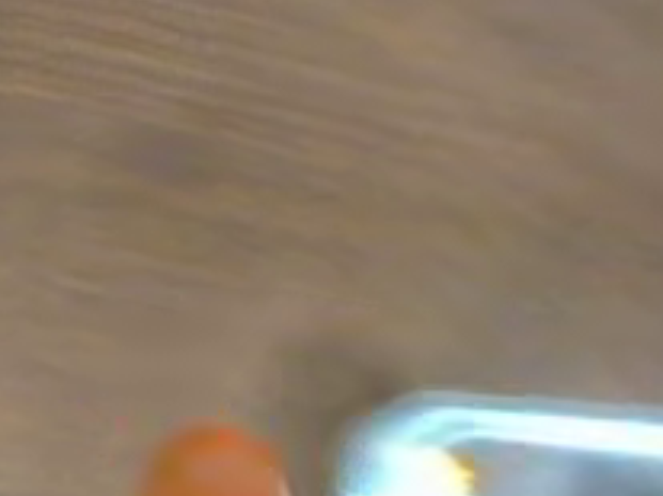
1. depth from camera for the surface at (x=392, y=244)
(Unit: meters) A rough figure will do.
That's 0.37 m.
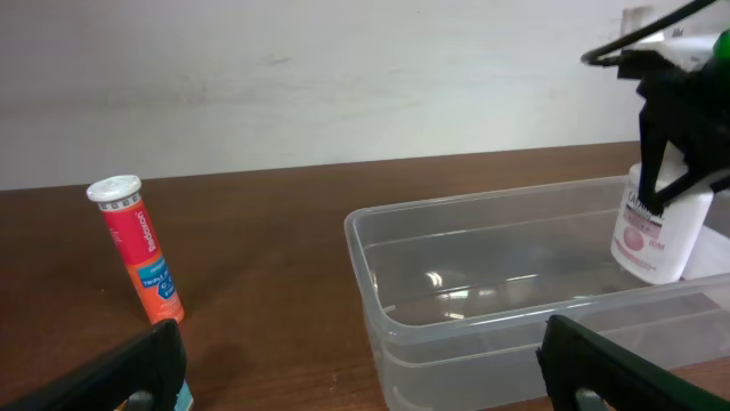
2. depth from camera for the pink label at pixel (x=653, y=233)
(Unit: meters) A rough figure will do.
That's 0.31 m.
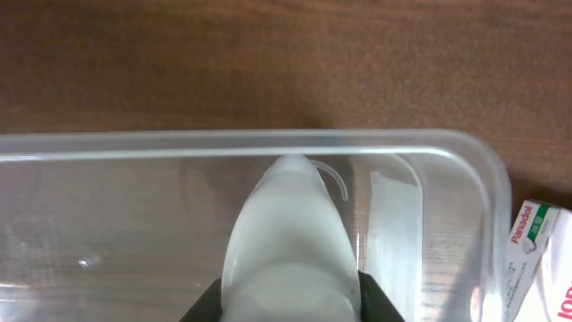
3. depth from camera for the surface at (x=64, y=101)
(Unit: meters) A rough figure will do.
That's 0.18 m.
